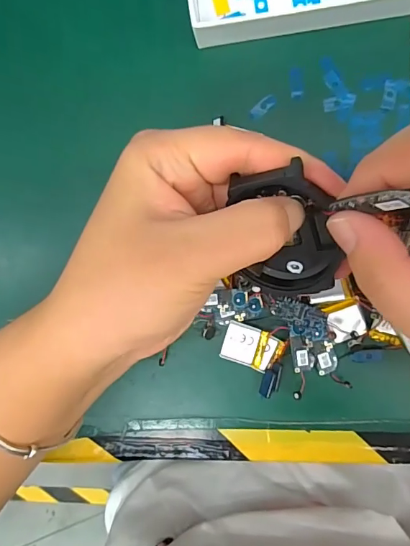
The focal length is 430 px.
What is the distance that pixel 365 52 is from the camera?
23.2cm

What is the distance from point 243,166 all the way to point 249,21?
11.7cm

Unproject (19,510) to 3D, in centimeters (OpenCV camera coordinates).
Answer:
(-45.9, 58.9, 106.6)

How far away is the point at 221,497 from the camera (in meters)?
0.327

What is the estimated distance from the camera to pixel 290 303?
228 millimetres

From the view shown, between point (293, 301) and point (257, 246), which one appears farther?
point (293, 301)

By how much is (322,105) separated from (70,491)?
1098 millimetres

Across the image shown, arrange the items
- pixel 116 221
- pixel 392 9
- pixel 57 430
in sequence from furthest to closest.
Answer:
pixel 392 9 > pixel 57 430 > pixel 116 221

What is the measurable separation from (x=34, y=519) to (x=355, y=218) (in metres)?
1.213

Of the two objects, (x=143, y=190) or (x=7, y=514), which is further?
(x=7, y=514)

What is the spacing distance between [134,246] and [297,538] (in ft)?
0.757

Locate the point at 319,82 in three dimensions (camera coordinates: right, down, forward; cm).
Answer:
(6.2, -10.3, 23.3)

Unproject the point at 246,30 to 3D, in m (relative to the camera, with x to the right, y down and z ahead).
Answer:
(0.022, -0.129, 0.229)

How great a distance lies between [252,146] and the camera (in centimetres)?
15.4

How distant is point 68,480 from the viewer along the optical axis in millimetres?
1052

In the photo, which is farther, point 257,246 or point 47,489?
point 47,489

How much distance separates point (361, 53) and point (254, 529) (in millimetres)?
294

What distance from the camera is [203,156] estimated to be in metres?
0.156

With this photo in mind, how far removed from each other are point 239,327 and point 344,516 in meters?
0.150

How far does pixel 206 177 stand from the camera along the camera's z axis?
0.161m

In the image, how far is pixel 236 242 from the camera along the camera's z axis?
0.139 m

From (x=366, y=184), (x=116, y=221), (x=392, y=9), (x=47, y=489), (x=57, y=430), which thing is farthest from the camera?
(x=47, y=489)

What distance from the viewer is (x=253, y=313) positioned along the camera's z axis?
23.8 centimetres
